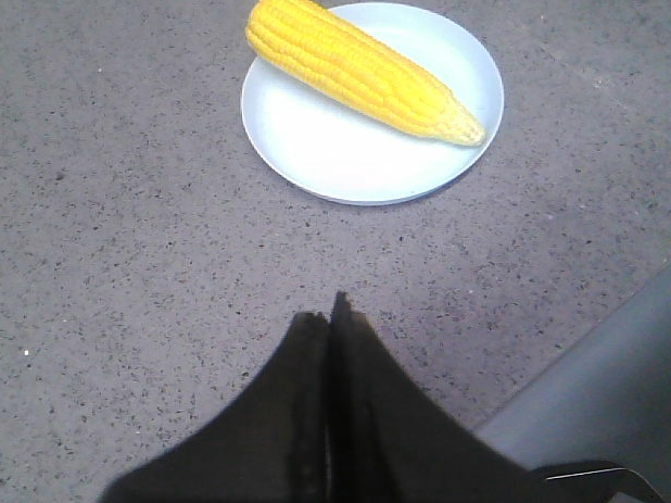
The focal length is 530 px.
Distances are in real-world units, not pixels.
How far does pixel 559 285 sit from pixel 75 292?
295 mm

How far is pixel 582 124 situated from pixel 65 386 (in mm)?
371

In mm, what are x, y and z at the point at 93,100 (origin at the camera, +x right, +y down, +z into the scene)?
(-186, -117, 408)

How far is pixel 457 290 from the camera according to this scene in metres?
0.321

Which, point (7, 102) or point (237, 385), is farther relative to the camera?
point (7, 102)

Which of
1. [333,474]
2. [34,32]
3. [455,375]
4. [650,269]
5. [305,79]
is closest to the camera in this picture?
[333,474]

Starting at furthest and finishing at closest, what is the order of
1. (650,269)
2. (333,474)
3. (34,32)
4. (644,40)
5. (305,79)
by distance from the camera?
(34,32)
(644,40)
(305,79)
(650,269)
(333,474)

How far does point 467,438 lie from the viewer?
0.238 feet

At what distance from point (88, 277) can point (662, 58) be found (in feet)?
1.429

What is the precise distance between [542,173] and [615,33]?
0.498 feet

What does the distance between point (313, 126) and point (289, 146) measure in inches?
0.98

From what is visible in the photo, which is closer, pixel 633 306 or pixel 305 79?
pixel 633 306

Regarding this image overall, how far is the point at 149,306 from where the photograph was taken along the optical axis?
0.327 metres

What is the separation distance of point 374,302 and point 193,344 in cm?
10.9

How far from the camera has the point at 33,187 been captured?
14.68 inches

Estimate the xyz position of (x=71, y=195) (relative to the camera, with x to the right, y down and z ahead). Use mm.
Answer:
(-183, -39, 368)

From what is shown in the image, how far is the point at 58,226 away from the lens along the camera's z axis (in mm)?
357

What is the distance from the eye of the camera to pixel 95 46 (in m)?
0.436

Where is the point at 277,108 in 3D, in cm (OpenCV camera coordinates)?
(-4.2, -10.4, 38.4)

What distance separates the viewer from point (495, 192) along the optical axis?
351 mm

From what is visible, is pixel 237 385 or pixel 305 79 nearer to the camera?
pixel 237 385

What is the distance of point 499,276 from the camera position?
324mm

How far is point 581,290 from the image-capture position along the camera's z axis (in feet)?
1.040
